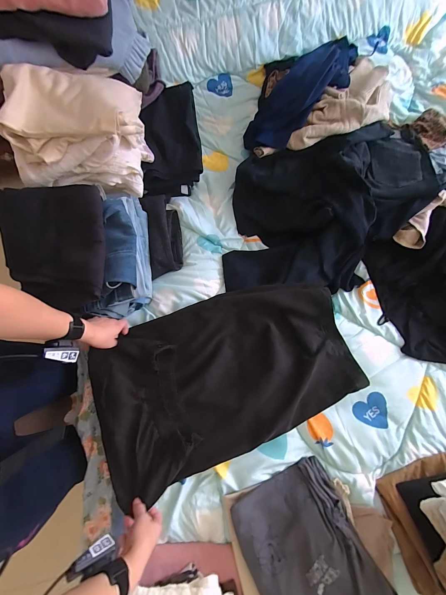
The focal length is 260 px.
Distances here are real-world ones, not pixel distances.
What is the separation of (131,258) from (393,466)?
799mm

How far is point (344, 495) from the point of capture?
60.0cm

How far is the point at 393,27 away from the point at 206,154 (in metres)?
0.693

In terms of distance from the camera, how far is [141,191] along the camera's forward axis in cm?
66.7

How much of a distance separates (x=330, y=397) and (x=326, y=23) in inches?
41.62

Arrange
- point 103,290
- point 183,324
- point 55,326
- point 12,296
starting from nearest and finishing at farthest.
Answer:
point 12,296 → point 55,326 → point 103,290 → point 183,324

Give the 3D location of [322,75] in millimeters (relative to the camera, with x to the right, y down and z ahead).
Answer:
(257, -575, 670)

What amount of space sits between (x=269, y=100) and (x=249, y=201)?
29.2cm

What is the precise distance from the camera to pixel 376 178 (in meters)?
0.729

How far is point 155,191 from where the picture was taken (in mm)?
779

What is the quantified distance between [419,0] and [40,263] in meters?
1.279

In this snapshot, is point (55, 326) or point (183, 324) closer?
point (55, 326)

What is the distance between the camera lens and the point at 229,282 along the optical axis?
72.8cm

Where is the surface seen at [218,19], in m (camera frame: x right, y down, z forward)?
(-0.013, -0.780, 0.728)

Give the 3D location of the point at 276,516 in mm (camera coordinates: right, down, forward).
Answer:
(120, 485, 575)

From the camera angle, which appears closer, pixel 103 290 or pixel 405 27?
pixel 103 290

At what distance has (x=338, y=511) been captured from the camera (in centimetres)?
56.0

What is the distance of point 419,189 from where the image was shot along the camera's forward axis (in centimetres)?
69.0

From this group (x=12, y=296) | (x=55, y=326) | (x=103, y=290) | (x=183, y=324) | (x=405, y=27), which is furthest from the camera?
(x=405, y=27)

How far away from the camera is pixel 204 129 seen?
32.54 inches

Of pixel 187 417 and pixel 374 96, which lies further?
pixel 374 96

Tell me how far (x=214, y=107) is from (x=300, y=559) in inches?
47.72

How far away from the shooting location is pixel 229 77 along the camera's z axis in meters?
0.821
